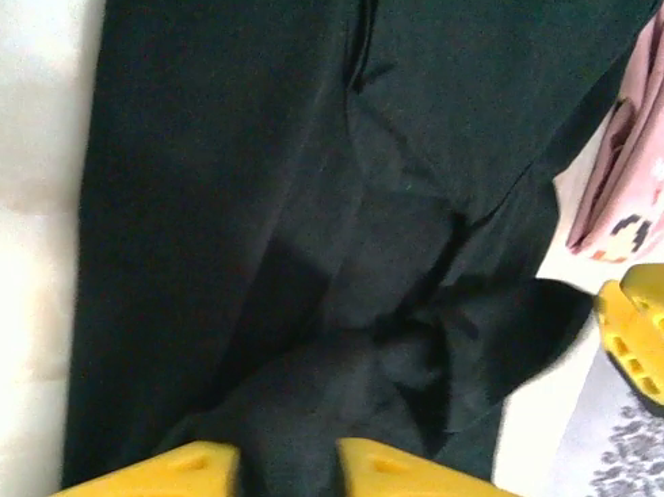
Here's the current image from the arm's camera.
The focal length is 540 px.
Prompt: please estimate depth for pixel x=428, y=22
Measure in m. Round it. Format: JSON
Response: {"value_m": 0.17}

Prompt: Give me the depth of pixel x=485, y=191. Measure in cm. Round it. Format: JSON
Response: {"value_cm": 24}

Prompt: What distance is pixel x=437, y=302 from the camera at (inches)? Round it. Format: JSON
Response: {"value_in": 10}

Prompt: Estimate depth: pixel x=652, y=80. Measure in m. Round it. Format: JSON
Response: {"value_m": 0.38}

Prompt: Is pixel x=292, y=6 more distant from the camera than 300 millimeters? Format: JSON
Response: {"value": false}

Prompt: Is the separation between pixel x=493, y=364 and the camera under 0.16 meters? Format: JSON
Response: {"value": false}

